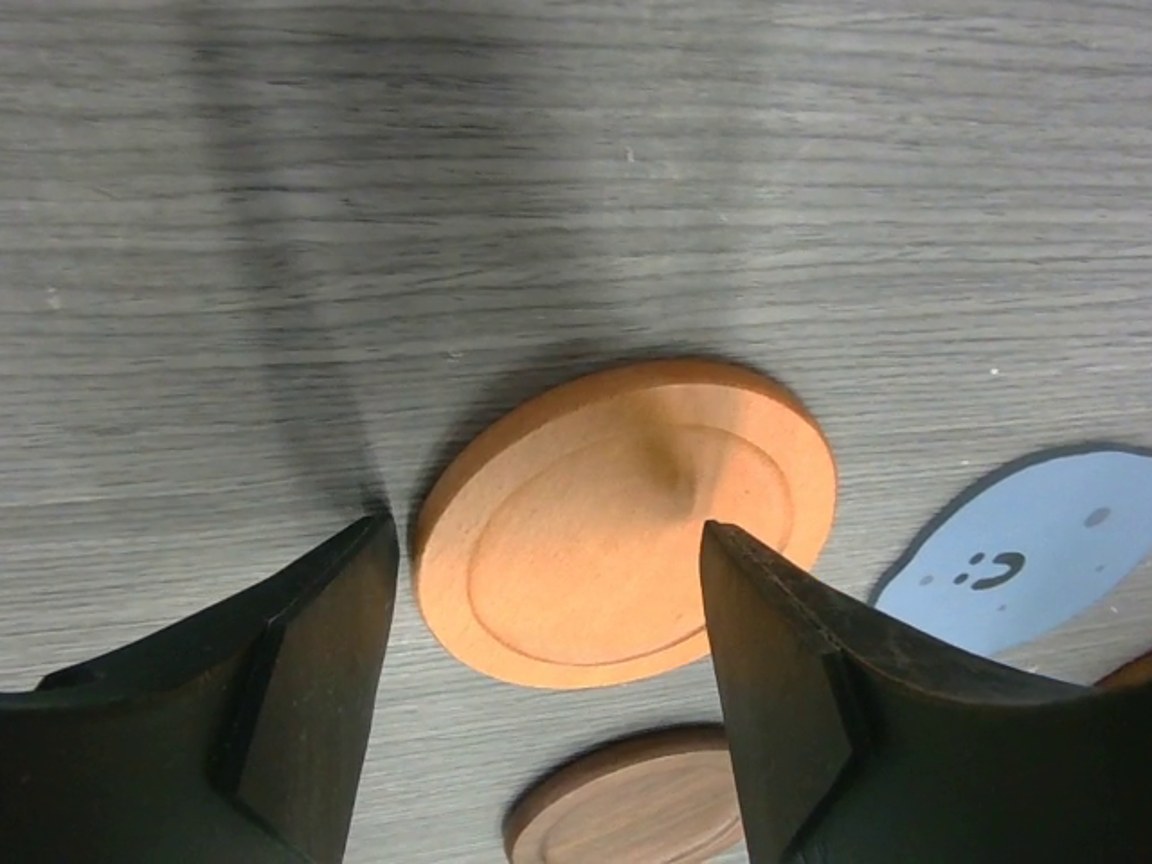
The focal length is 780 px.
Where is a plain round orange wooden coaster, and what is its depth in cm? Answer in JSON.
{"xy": [668, 445], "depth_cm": 14.4}
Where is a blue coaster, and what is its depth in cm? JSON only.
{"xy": [1050, 530], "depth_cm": 19.9}
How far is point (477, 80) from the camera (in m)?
0.10
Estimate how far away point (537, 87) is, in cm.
10.6
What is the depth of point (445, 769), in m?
0.21
